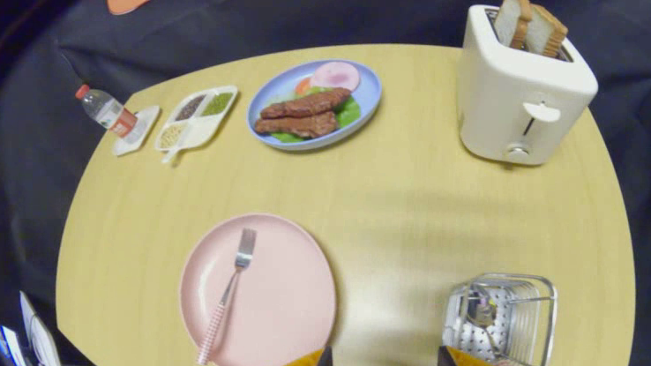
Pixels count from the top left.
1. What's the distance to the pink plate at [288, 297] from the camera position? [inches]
11in
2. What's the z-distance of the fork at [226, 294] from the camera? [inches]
12in
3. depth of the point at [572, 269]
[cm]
22cm
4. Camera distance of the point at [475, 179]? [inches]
12in
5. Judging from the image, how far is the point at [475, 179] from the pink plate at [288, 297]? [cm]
27cm
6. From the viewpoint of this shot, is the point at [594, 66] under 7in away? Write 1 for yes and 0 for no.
0
